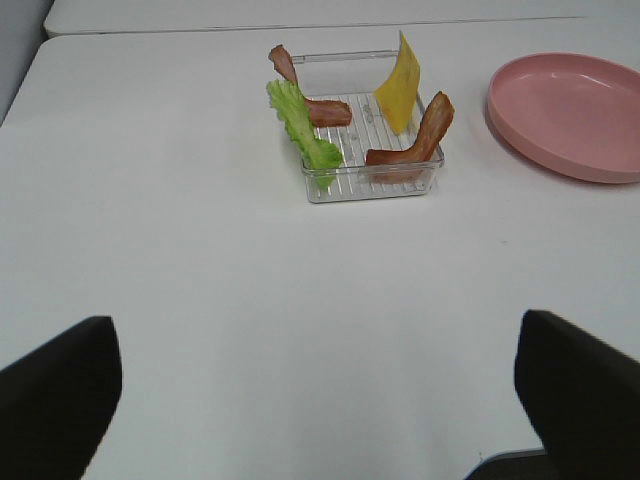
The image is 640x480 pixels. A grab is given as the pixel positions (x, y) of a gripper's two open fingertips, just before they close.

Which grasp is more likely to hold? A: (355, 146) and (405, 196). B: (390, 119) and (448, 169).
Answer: A

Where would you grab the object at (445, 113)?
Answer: [[344, 198], [376, 141]]

